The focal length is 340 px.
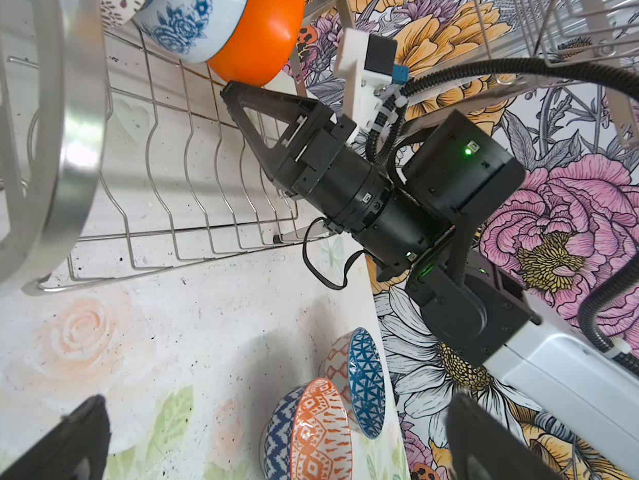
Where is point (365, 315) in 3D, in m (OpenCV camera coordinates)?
(0.079, 0.126, 0.647)

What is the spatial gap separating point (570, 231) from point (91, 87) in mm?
750

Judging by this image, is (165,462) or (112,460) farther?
(165,462)

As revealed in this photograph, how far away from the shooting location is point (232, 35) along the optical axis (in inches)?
8.19

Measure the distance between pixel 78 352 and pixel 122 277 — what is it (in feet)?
0.171

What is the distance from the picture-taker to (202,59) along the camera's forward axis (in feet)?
0.734

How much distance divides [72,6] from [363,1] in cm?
49.6

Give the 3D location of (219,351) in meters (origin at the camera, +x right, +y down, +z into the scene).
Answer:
(-0.090, 0.092, 0.304)

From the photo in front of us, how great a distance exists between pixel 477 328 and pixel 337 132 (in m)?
0.167

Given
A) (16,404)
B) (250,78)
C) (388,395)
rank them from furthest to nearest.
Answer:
1. (388,395)
2. (250,78)
3. (16,404)

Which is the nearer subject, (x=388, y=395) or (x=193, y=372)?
(x=193, y=372)

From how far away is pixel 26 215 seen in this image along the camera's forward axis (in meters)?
0.083

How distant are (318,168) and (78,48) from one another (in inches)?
7.04

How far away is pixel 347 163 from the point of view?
10.70 inches

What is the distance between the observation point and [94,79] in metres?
0.082

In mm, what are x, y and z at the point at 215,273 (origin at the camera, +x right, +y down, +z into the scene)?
(-99, 29, 316)

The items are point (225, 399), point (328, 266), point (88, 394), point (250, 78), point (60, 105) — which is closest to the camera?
point (60, 105)

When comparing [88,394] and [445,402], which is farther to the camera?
[445,402]

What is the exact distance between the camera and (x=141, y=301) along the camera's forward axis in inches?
9.51

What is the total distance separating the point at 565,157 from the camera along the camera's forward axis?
0.652 metres

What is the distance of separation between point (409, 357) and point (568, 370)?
1.697 feet

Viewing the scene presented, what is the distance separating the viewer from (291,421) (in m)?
0.291

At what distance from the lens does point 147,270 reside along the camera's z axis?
25.1 centimetres
